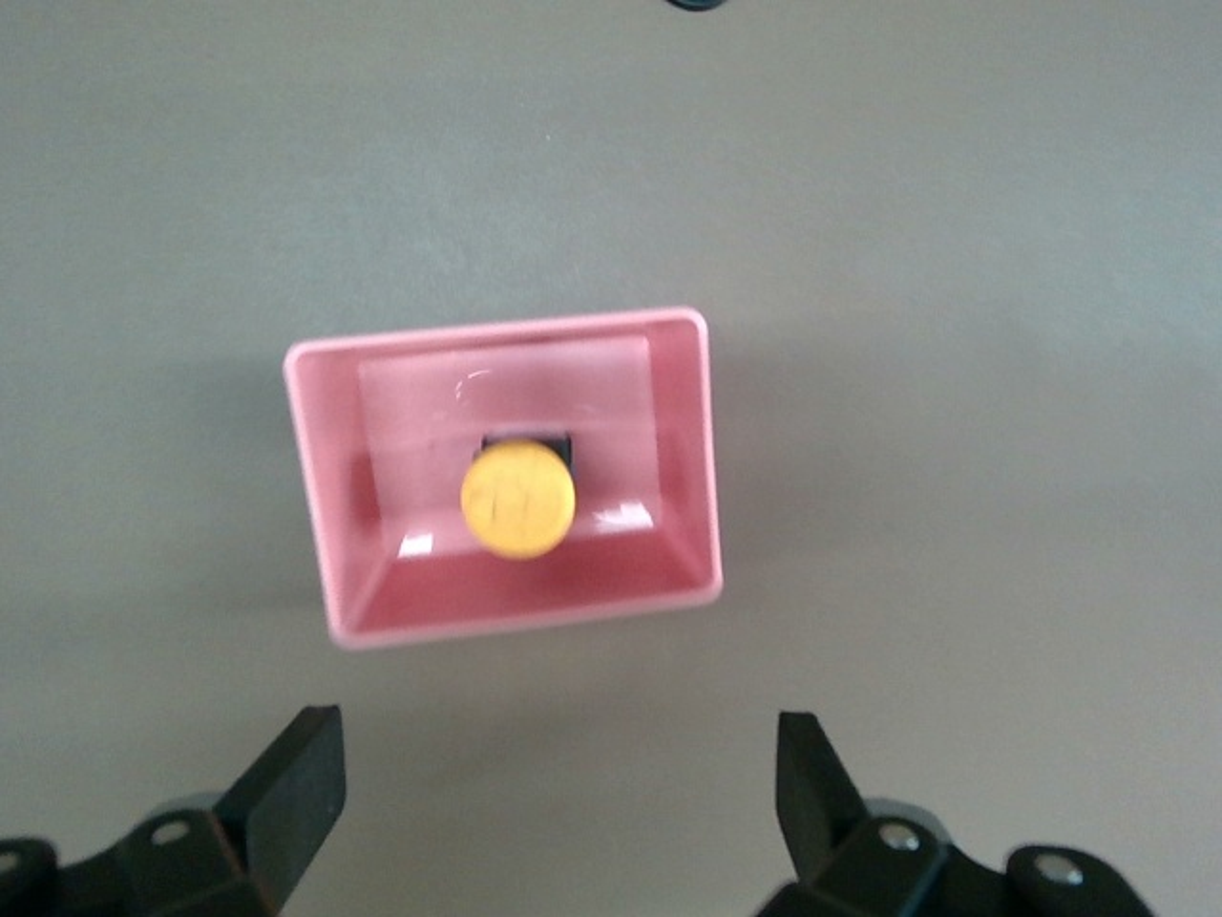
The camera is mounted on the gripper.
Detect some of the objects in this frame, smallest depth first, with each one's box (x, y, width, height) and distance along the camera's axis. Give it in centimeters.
- yellow round cap: [460, 439, 117, 121], 24.8 cm
- pink plastic tray: [284, 308, 438, 340], 31.6 cm

